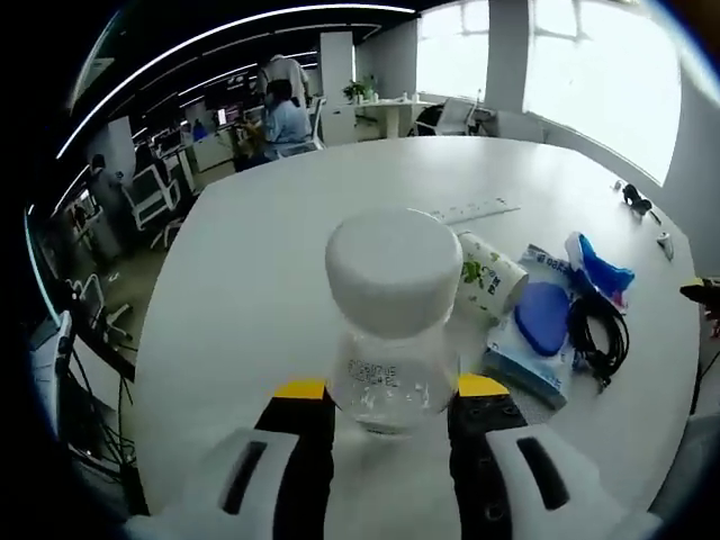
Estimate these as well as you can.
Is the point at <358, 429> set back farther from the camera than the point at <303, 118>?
No
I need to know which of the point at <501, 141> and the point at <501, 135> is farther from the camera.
I think the point at <501, 135>.
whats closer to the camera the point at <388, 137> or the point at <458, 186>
The point at <458, 186> is nearer the lens.
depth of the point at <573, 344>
Somewhere near 7.7 in.
